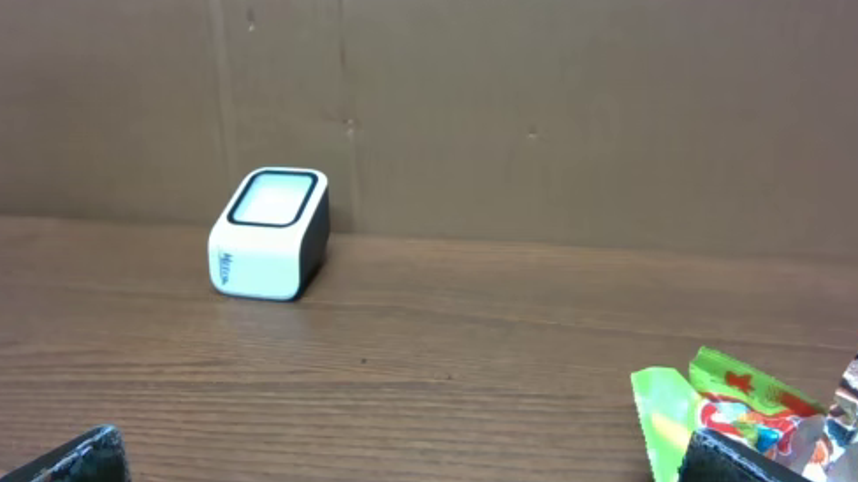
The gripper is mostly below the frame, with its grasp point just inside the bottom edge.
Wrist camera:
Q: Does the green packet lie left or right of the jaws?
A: right
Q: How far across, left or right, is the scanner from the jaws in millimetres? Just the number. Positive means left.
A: +118
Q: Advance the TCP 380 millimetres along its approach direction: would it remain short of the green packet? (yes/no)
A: no
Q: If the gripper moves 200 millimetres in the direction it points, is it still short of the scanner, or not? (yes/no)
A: yes
